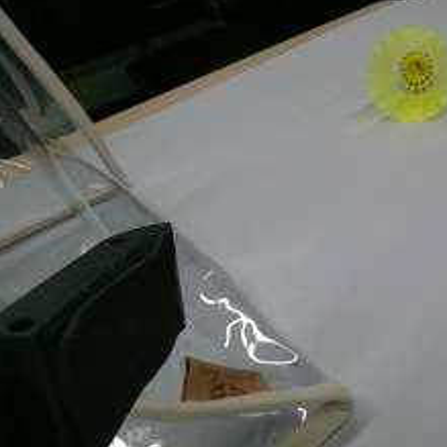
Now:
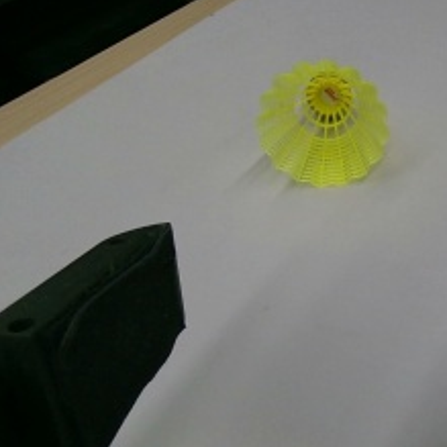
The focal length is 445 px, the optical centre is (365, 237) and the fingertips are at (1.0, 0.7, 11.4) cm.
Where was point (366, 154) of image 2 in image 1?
[439, 99]
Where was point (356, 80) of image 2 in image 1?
[437, 44]
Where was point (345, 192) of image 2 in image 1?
[422, 127]
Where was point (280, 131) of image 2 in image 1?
[381, 82]
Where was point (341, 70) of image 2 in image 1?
[427, 37]
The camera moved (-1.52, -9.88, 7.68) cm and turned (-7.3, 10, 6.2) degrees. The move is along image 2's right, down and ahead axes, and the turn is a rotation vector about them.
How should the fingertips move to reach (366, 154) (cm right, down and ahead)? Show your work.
Same point in image 1: (439, 99)
Lens distortion: small
Without the rotation = (439, 99) rotated by (7.3, -10, -6.2) degrees = (343, 33)
Parallax in y = 33 - 154 = -121 px
Pixels from centre = 33 - 237 = -204 px
Depth = (focal length * move down - pixels from centre * move ahead) / parallax = (445 * (-9.88) - (-204) * 7.68) / (-121) = (-4396.6 - (-1566.72)) / (-121) = -2829.88 / (-121) = 23.4 cm
Right of the camera = (x - centre x) * depth / focal length = (366 - 365) * 23.4 / 445 = 0.1 cm
Down from the camera = (y - centre y) * depth / focal length = (154 - 237) * 23.4 / 445 = -4.4 cm
Offset = (right, down, depth) - fingertips = (0.1, -4.4, 23.4) - (1.0, 0.7, 11.4) = (-0.9, -5.1, 12.0) cm
Would closing now pinch that exact spot? no
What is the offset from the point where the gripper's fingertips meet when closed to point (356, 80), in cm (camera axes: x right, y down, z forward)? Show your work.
Same point in image 1: (437, 44)
Lens distortion: small
Without the rotation = (437, 44) rotated by (7.3, -10, -6.2) degrees = (335, -28)
Parallax in y = -28 - 80 = -108 px
Pixels from centre = -28 - 237 = -265 px
Depth = (focal length * move down - pixels from centre * move ahead) / parallax = (445 * (-9.88) - (-265) * 7.68) / (-108) = (-4396.6 - (-2035.2)) / (-108) = -2361.4 / (-108) = 21.9 cm
Right of the camera = (x - centre x) * depth / focal length = (356 - 365) * 21.9 / 445 = -0.4 cm
Down from the camera = (y - centre y) * depth / focal length = (80 - 237) * 21.9 / 445 = -7.7 cm
Offset = (right, down, depth) - fingertips = (-0.4, -7.7, 21.9) - (1.0, 0.7, 11.4) = (-1.4, -8.4, 10.5) cm
Would closing now pinch that exact spot? no
